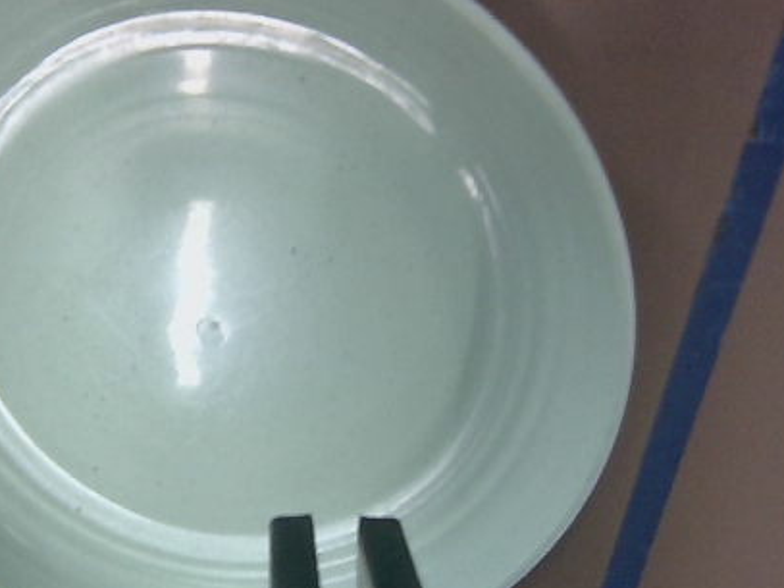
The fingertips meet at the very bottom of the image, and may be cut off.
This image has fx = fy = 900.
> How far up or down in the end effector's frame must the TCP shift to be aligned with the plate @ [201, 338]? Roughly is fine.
Move the gripper 1 inch up.
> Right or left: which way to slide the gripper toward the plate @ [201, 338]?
The plate @ [201, 338]? left.
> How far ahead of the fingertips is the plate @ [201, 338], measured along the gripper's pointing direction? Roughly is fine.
Approximately 3 inches.
